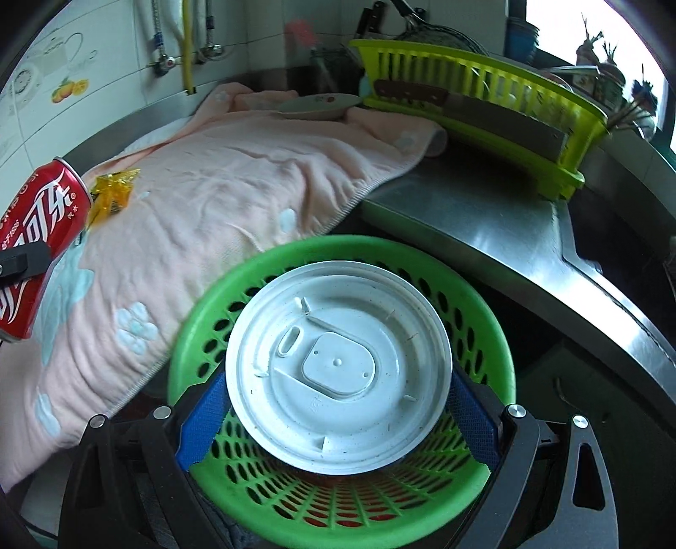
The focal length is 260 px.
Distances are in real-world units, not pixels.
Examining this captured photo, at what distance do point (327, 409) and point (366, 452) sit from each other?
0.96 inches

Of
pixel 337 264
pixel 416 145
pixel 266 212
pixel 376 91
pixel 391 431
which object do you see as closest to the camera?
pixel 391 431

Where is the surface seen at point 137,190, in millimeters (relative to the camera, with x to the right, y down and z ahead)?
(-308, -149, 291)

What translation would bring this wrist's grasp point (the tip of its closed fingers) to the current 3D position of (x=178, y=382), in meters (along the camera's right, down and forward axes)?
(-0.119, 0.034, 0.029)

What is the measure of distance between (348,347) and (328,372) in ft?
0.047

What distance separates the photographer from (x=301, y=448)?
0.084 metres

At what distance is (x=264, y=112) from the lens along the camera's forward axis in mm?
471

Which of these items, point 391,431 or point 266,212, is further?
point 266,212

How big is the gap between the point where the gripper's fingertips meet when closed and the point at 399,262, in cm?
14.7

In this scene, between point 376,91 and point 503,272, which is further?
point 376,91

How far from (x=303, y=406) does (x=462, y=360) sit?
0.181 m

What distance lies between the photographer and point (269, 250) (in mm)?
242

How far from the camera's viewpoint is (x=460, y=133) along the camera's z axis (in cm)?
30.1

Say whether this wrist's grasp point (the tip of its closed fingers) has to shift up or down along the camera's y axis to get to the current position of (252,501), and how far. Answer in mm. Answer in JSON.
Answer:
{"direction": "down", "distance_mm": 105}

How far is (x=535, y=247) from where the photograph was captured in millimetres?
212

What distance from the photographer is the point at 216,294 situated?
0.689 ft

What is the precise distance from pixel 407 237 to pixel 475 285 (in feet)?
0.271

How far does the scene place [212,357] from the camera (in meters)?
0.205

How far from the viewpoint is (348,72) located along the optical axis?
19.13 inches

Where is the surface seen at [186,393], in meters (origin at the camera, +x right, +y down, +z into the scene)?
(-0.055, 0.039, 0.077)

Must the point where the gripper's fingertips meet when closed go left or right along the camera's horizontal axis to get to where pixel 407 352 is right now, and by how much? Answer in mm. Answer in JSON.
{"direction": "right", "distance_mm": 30}

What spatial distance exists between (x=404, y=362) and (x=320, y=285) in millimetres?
53

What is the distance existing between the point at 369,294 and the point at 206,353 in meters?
0.159

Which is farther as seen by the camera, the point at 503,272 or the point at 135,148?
the point at 135,148

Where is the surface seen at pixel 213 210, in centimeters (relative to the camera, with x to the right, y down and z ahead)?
(-12.4, -7.7, 23.1)

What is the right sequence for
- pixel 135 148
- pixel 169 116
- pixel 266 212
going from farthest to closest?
pixel 169 116
pixel 135 148
pixel 266 212

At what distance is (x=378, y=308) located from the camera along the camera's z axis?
0.119 m
